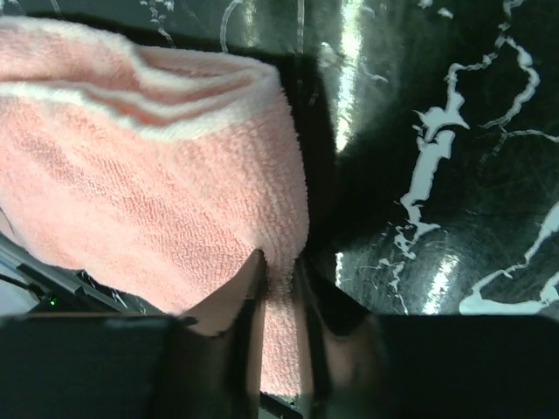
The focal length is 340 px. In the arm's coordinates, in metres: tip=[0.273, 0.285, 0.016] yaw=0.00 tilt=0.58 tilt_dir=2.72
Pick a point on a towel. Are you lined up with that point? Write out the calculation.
Towel: at (152, 161)
Going straight down, the gripper lands at: (288, 246)
Offset right in the image ≈ -0.051 m
Offset up in the image ≈ 0.039 m
Image right, in the arm's axes = (cos(yaw), sin(yaw)) = (cos(0.00), sin(0.00)) = (1.000, 0.000)
Image up, in the arm's axes = (-sin(yaw), cos(yaw)) = (0.000, 1.000)
Move = offset right × image right + offset up × image up = -0.051 × (1.000, 0.000) + 0.039 × (0.000, 1.000) = (-0.051, 0.039) m
Goal = tip + move = (0.273, 0.285) + (-0.051, 0.039) = (0.222, 0.324) m
Distance to move = √((-0.051)² + 0.039²) = 0.064 m
Lined up (within 0.02 m)? 0.064 ≥ 0.02, so no
